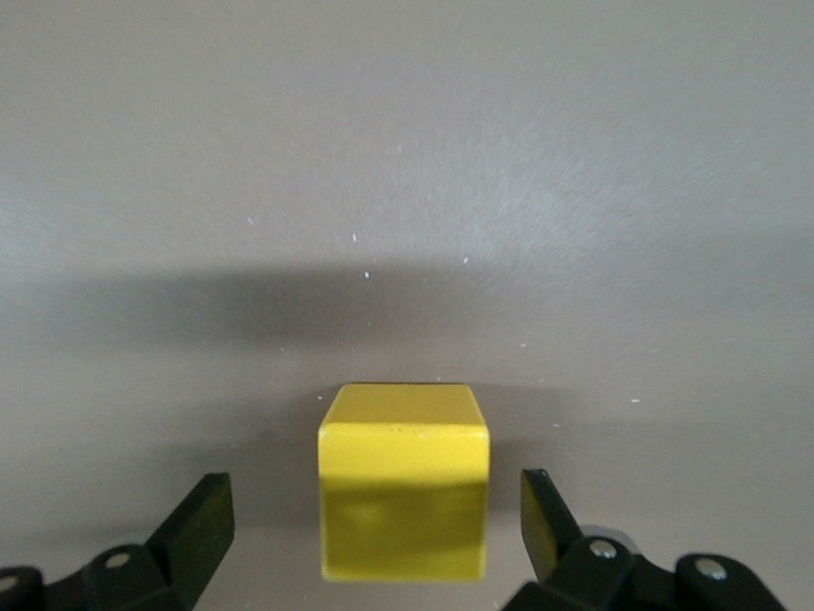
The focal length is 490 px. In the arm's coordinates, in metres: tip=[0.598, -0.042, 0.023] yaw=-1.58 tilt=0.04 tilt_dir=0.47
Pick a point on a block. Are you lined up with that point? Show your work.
Block: pixel (403, 484)
Spot straight below the gripper: (377, 486)
Gap right in the picture: about 0.009 m
Gap up in the picture: about 0.007 m
Picture right, in the arm's axes = (cos(yaw), sin(yaw)) = (cos(-1.58), sin(-1.58)) = (-0.009, -1.000)
Picture up, in the arm's axes = (-sin(yaw), cos(yaw)) = (1.000, -0.009)
Move = gap right * picture right + gap up * picture up = 0.009 * (-0.009, -1.000) + 0.007 * (1.000, -0.009) = (0.007, -0.009) m
Goal = tip + move = (0.598, -0.042) + (0.007, -0.009) = (0.605, -0.051) m
Distance to move = sqrt(0.007^2 + (-0.009)^2) = 0.011 m
Lined up (within 0.02 m)? 0.011 < 0.02, so yes
